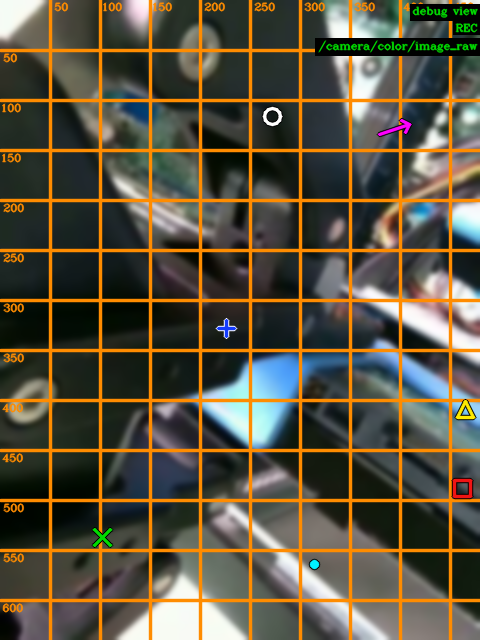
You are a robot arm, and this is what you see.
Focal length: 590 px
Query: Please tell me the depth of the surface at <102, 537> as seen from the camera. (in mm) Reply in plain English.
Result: Estimated at 86 mm.
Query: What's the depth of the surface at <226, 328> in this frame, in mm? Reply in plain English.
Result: I'd estimate 87 mm.
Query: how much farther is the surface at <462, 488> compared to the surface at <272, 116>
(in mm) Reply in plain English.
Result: 41 mm, approximately.
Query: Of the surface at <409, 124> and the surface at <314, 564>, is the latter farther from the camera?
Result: No.
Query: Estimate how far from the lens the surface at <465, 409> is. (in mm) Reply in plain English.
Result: It's about 140 mm away.
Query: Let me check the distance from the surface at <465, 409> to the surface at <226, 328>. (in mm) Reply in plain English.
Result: roughly 80 mm
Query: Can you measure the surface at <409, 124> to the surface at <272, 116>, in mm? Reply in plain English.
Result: Roughly 235 mm.
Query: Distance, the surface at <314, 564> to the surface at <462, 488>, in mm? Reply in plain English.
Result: Somewhere around 106 mm.
